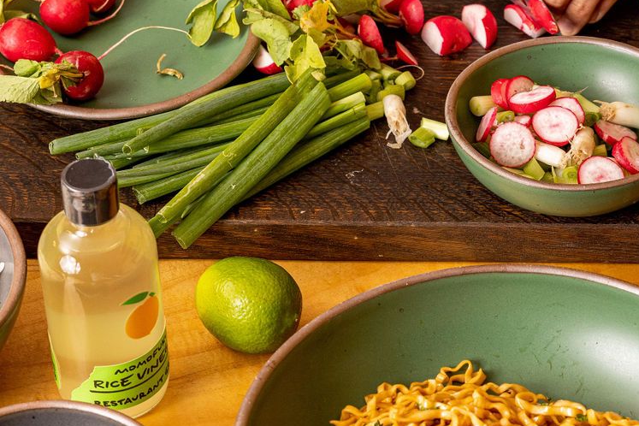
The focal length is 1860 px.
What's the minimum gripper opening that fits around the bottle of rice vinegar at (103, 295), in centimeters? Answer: Somewhere near 5.8 centimeters.
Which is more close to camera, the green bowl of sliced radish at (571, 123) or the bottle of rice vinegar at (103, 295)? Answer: The bottle of rice vinegar sits closer.
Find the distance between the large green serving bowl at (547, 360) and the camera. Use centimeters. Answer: Maybe 98.8 centimeters.
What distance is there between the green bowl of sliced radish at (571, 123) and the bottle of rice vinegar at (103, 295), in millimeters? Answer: That's roughly 330 millimeters.
